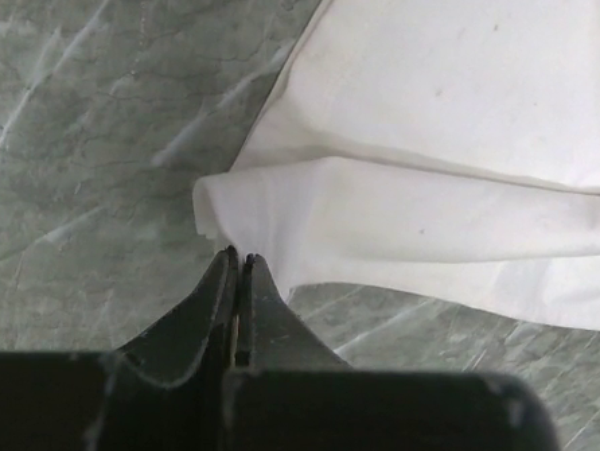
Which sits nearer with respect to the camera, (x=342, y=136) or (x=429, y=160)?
(x=342, y=136)

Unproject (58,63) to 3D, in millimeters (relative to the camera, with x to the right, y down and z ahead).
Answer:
(-70, -47, 146)

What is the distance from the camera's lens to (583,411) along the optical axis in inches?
14.91

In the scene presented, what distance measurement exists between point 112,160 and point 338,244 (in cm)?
9.7

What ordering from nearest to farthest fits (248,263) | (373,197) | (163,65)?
(248,263), (163,65), (373,197)

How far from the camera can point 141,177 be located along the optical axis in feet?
0.568

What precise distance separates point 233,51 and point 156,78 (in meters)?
0.026

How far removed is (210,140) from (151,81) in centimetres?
2.8

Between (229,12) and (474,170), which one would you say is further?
(474,170)

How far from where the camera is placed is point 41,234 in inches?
6.65

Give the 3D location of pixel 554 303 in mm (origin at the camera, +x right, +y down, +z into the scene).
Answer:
(140, 43, 300)

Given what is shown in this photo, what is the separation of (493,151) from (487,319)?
0.100 meters

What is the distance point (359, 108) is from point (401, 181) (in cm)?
3.9

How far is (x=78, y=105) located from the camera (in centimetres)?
15.4

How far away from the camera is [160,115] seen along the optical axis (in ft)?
0.543

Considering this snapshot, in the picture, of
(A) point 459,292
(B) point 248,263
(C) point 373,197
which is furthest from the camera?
(A) point 459,292

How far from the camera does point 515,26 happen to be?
0.663 feet

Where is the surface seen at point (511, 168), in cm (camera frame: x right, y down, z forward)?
(9.4, -2.5, 23.9)

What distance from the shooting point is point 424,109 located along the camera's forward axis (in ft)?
0.670

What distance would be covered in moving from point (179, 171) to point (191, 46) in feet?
0.138

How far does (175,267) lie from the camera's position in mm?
195

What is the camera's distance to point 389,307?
0.252 meters

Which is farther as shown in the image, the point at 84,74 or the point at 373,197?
the point at 373,197
